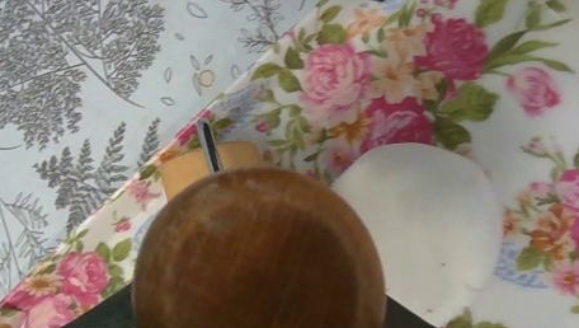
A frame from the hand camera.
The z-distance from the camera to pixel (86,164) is 26.0 cm.
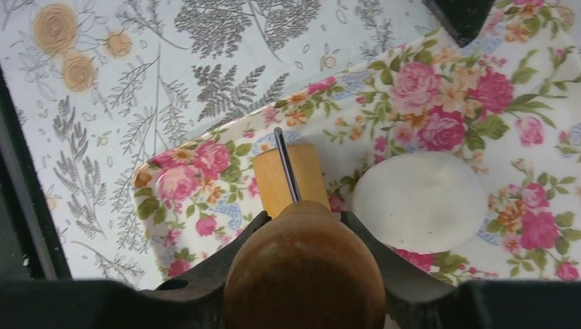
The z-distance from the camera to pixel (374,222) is 22.9 cm.
